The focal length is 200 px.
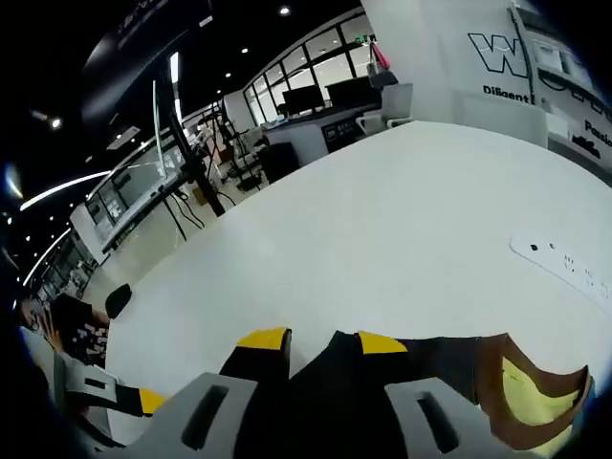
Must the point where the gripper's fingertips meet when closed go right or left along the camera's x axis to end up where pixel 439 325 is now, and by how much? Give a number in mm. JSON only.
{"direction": "right", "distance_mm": 78}

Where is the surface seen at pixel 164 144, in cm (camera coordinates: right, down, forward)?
(-435.5, -270.9, 401.9)

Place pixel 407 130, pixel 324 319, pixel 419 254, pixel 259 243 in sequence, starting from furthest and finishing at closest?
pixel 407 130
pixel 259 243
pixel 419 254
pixel 324 319

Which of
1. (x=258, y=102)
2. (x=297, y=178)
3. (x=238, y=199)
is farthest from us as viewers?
(x=258, y=102)

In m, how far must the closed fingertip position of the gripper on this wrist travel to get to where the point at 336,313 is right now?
0.031

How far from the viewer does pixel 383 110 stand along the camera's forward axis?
1.664 meters

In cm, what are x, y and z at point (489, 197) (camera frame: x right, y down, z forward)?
(24.0, -6.0, 20.3)

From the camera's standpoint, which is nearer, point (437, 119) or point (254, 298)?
point (254, 298)

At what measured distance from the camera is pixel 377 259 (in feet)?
0.622

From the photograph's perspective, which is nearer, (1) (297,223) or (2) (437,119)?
(1) (297,223)

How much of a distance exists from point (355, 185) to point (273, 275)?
0.662ft

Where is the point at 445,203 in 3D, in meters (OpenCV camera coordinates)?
(0.165, -0.048, 0.222)

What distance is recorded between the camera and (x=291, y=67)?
10.746ft

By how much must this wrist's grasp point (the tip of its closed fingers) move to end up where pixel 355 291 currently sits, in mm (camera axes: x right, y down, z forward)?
(21, -11, 42)

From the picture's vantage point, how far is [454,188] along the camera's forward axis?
0.789 ft

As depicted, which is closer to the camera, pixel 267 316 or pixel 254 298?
pixel 267 316

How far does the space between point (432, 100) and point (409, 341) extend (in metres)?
2.488

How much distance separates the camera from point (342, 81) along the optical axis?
2543 millimetres

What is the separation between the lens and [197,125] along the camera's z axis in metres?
4.515

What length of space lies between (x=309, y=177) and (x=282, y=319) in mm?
318

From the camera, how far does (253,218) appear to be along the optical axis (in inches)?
13.34

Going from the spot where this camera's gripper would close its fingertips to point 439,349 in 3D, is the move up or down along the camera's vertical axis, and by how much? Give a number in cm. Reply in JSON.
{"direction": "down", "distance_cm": 1.9}

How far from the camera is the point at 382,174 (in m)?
0.331

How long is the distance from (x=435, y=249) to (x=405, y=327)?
89 millimetres

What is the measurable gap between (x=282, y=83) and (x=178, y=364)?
544.8cm

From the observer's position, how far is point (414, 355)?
0.109 m

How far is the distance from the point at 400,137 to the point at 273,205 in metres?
0.427
